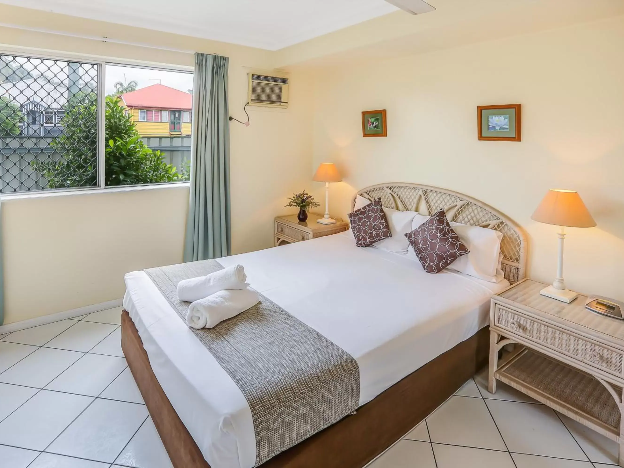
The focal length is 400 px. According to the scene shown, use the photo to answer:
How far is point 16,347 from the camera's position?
2835 mm

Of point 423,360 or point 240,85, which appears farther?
point 240,85

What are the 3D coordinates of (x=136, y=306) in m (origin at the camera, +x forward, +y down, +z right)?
(2.28, 0.42, -1.02)

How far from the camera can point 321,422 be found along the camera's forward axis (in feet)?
5.44

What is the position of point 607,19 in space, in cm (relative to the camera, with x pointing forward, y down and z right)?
(233, -122, 168)

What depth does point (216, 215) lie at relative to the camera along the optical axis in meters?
3.87

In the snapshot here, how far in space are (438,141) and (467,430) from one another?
84.1 inches

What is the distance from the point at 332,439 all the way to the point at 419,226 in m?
1.84

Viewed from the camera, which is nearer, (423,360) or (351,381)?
(351,381)

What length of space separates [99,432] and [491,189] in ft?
9.72

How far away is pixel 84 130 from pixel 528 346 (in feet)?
11.8

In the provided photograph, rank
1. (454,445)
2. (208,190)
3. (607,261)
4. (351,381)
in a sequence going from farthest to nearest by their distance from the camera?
1. (208,190)
2. (607,261)
3. (454,445)
4. (351,381)

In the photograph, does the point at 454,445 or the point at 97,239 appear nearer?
the point at 454,445

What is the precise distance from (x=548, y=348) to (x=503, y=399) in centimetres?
48

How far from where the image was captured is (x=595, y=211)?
8.21 feet

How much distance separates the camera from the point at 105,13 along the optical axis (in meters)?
3.02

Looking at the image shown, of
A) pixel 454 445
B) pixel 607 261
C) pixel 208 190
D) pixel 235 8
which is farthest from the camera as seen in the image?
pixel 208 190

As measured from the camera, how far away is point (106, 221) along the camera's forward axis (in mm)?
3375

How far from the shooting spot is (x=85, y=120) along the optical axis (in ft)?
10.7

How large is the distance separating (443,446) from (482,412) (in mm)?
415

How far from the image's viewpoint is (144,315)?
2.17 meters

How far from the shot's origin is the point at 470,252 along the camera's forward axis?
2.87 metres

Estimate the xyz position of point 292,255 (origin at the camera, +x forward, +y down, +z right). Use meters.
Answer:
(3.24, 0.17, -0.16)
